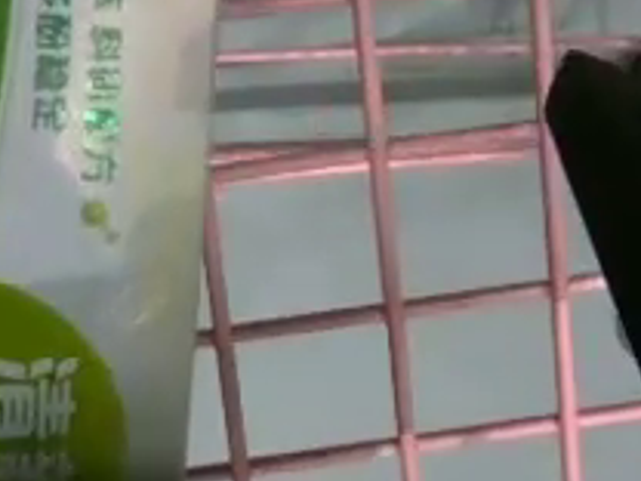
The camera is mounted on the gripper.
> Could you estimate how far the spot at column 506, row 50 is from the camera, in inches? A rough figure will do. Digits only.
29
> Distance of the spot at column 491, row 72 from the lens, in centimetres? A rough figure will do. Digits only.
72
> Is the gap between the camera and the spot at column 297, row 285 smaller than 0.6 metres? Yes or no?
no
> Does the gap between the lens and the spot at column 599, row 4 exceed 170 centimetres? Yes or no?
no
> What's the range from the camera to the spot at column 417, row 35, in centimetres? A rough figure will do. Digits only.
71
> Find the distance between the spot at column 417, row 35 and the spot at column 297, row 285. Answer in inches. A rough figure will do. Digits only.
8
